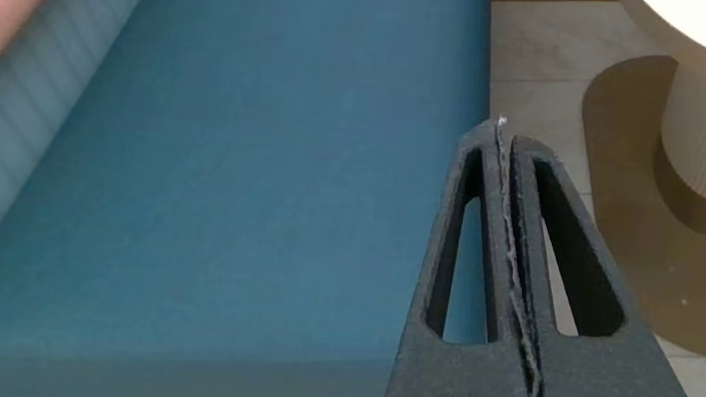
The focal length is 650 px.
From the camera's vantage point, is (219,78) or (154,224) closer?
(154,224)

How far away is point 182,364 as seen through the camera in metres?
0.601

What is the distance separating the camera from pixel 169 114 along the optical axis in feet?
2.635

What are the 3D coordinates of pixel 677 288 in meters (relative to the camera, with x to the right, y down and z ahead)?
(0.554, 0.155, 1.063)

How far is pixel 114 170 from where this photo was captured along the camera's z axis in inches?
29.72

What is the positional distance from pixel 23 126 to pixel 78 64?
13.3 centimetres

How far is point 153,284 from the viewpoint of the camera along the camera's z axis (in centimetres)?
64.6

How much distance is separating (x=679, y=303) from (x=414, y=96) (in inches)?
24.87

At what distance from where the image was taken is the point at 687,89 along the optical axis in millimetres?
993

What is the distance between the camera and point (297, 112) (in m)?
0.771

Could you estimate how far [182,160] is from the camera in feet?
2.452

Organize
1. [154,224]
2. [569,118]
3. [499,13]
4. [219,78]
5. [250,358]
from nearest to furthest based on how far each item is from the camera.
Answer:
[250,358] → [154,224] → [219,78] → [569,118] → [499,13]

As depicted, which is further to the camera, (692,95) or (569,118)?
(569,118)

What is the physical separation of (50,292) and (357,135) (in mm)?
334

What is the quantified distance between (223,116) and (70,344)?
0.296 m

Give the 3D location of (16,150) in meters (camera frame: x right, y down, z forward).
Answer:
(-0.356, -0.053, 0.753)

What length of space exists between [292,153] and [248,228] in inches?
4.11

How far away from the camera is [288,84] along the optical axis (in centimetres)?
80.6

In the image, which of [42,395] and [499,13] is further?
[499,13]

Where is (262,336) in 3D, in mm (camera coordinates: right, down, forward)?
(-75, 119, 589)

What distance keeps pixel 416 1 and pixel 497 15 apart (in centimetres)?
81.5

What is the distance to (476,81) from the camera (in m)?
0.782

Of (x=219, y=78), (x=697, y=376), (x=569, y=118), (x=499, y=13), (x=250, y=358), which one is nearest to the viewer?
(x=250, y=358)
